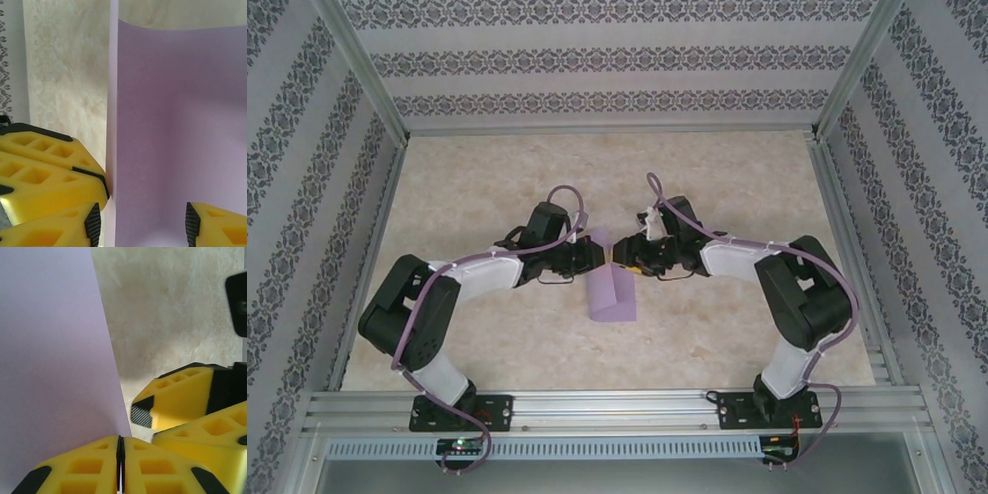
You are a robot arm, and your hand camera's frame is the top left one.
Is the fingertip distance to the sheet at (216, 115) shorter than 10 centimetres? yes
